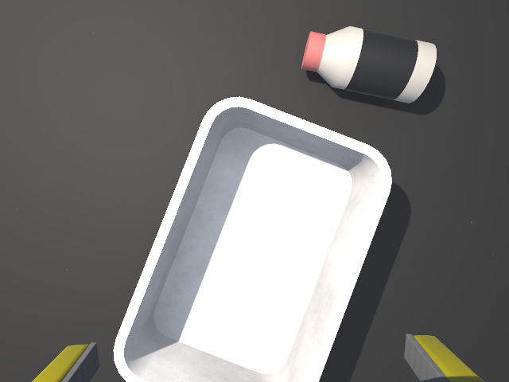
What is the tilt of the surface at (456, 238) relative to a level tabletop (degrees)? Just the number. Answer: 0
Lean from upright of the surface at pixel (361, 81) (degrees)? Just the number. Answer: 26
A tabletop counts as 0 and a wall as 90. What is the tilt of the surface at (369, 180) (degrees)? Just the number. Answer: 90
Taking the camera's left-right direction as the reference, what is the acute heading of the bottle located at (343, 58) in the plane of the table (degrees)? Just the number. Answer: 12
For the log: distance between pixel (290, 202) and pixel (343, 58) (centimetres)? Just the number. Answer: 12.7
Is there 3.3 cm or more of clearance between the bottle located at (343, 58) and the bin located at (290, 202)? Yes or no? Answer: Yes.
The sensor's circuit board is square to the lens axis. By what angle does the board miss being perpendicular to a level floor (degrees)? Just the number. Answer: 88
